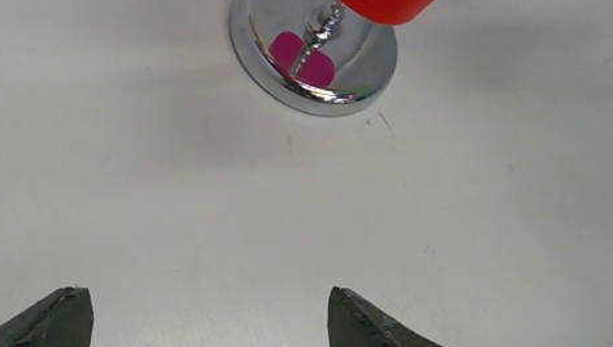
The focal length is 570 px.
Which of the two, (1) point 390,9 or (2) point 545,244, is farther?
(2) point 545,244

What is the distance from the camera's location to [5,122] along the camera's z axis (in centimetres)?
36.4

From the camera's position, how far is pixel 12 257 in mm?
330

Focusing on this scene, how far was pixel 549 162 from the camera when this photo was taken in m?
0.57

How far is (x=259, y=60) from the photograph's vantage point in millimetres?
459

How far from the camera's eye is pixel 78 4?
0.43 m

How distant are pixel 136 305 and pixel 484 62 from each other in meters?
0.41

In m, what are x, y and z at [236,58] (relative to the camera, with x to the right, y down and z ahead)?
(-0.058, -0.092, 0.467)

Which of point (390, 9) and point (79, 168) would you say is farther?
point (79, 168)

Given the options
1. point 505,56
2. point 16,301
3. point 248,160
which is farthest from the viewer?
point 505,56

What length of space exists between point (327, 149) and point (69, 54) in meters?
0.21

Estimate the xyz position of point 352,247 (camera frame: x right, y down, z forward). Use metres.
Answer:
(0.033, 0.056, 0.438)

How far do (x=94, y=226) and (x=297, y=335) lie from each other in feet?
0.52

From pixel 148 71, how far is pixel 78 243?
0.15m

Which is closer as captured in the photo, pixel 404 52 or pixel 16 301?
pixel 16 301

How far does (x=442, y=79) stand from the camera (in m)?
0.55

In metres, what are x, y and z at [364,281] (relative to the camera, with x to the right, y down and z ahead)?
(0.041, 0.080, 0.430)

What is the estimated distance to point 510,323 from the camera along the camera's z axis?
1.542 feet

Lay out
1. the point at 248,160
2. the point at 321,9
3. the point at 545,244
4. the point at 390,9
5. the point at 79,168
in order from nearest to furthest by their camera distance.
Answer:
the point at 390,9 < the point at 79,168 < the point at 248,160 < the point at 321,9 < the point at 545,244

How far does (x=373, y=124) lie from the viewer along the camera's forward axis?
498 millimetres

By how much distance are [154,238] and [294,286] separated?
10.5 cm

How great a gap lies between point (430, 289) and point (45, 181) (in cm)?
29.4

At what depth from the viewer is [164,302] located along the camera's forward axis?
0.36 m
